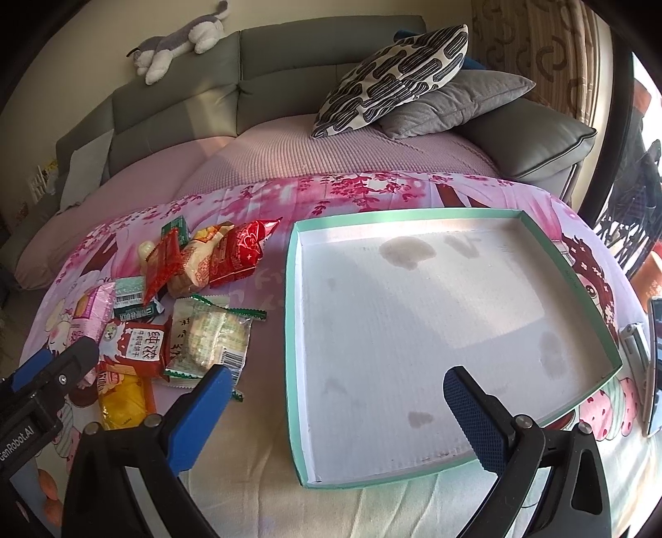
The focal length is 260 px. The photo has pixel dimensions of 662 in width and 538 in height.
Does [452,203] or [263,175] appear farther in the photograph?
[263,175]

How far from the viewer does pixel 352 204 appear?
31.8 cm

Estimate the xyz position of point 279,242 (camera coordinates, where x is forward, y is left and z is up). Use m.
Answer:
(0.281, 0.064, 0.057)

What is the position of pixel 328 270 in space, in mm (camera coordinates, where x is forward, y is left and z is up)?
(244, 7, 21)

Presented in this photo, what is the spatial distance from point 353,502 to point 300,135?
2.073ft

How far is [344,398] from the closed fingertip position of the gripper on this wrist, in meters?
0.05

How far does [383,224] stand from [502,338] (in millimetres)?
166

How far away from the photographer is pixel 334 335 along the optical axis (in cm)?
19.9

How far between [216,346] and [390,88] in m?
0.52

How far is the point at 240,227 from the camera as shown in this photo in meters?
0.23

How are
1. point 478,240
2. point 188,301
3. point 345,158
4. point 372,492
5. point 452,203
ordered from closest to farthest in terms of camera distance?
1. point 372,492
2. point 188,301
3. point 478,240
4. point 452,203
5. point 345,158

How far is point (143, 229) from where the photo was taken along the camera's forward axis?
342mm

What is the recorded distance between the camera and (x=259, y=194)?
0.36m

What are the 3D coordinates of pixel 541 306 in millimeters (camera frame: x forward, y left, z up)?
(195, -207, -15)

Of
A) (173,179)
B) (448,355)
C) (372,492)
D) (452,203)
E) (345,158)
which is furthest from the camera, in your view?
(173,179)

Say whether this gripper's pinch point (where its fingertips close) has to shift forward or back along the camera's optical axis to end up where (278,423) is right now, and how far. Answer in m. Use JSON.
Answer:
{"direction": "forward", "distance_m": 0.030}

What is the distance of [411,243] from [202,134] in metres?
0.97

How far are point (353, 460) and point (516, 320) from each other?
183 mm

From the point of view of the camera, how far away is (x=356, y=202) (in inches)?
12.59

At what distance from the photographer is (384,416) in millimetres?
157

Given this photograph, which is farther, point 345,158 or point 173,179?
point 173,179

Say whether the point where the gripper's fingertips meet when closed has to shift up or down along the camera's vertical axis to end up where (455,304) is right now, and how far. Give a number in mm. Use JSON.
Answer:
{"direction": "up", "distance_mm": 26}

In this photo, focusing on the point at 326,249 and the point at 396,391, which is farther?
the point at 326,249

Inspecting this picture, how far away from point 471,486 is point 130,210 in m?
0.78

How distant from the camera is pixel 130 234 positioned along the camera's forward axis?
1.104 ft

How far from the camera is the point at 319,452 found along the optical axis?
145 millimetres

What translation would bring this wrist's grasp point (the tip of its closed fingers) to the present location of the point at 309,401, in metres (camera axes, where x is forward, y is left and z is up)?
(0.038, 0.020, -0.040)
